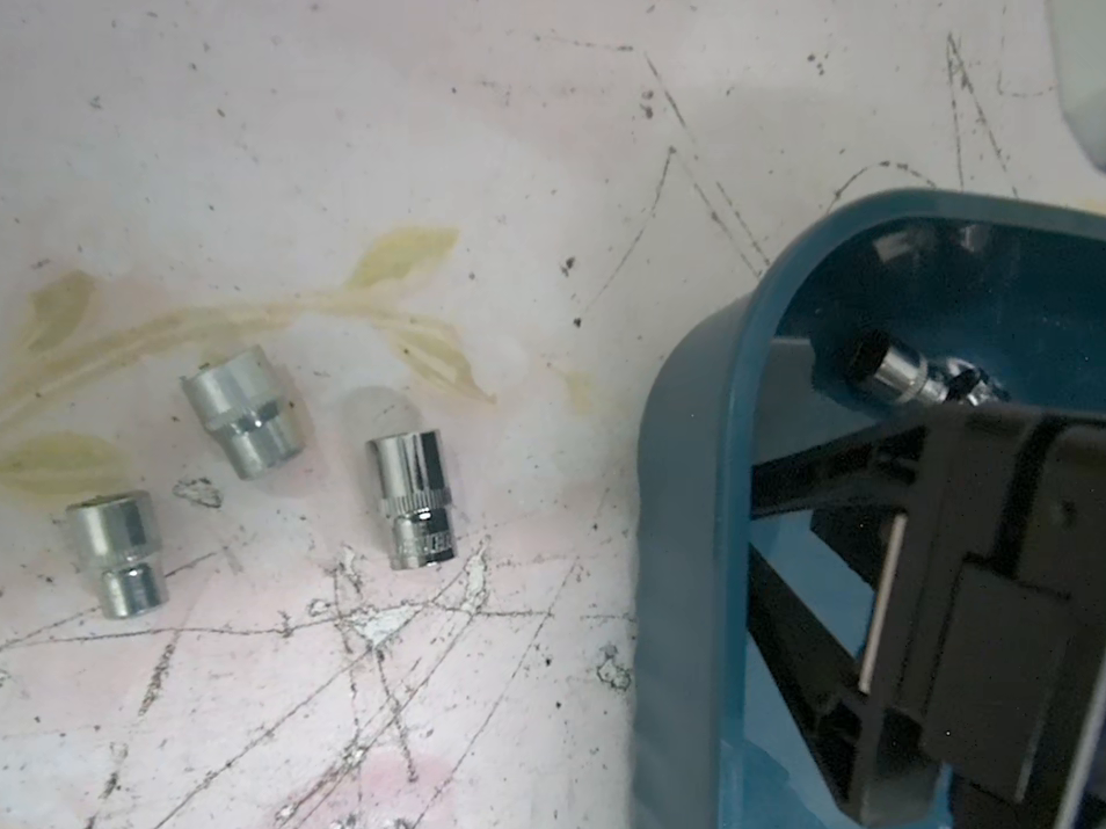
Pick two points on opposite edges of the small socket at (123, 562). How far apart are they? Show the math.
True span ≈ 2.4 cm
Endpoints: (103, 496), (139, 614)
Apparent span = √((139 - 103)² + (614 - 496)²) = 123 px
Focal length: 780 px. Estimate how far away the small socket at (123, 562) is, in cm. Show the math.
Depth = focal length × true span / apparent span = 780 × 2.4 / 123 = 15.2 cm
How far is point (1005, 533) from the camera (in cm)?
10.9
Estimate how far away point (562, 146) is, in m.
0.203
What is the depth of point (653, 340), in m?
0.213
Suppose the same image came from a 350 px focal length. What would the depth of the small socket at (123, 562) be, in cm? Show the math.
Depth = focal length × true span / apparent span = 350 × 2.4 / 123 = 6.8 cm
